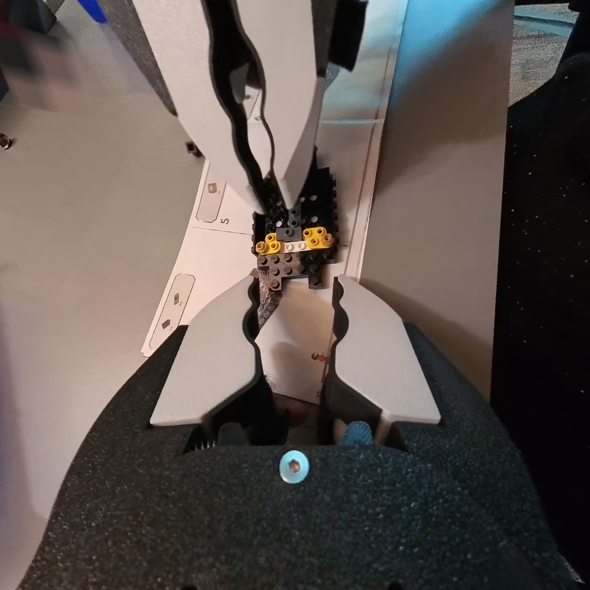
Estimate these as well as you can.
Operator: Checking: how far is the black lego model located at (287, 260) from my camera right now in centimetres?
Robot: That's 15.0 centimetres.
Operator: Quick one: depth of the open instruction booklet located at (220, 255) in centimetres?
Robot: Somewhere near 17.2 centimetres.
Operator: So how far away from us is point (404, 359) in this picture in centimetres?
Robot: Estimated at 7.7 centimetres.
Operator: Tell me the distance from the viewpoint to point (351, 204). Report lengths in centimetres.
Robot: Around 16.1 centimetres.
